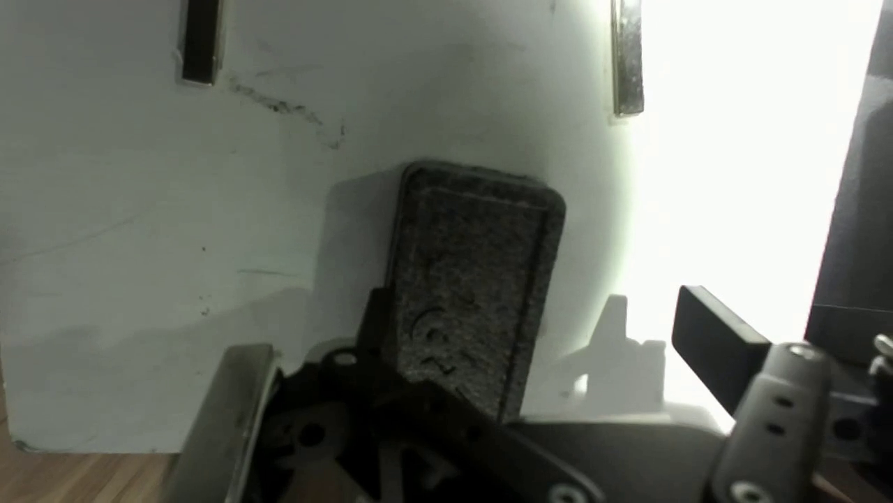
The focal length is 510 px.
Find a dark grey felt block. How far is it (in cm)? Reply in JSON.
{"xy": [478, 224], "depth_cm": 17.2}
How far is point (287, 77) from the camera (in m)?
0.170
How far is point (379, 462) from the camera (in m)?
0.098
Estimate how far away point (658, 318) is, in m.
0.196
